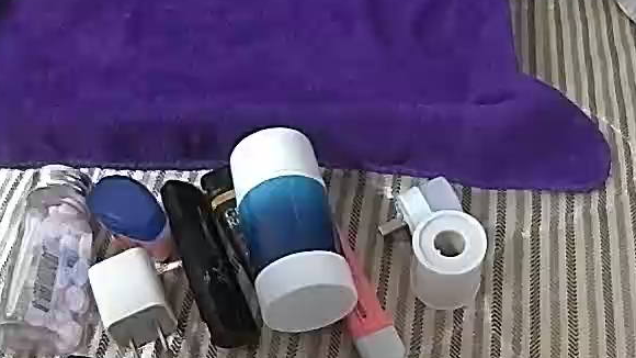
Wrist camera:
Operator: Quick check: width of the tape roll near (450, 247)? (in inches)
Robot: Around 1.0 in across.
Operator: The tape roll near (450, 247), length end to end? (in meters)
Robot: That's around 0.039 m.
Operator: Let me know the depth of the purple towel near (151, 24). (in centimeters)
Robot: About 36.2 cm.
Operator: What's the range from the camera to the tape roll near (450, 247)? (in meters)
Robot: 0.265 m or so.
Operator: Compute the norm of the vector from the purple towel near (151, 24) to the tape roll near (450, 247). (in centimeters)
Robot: Around 22.2 cm, point to point.
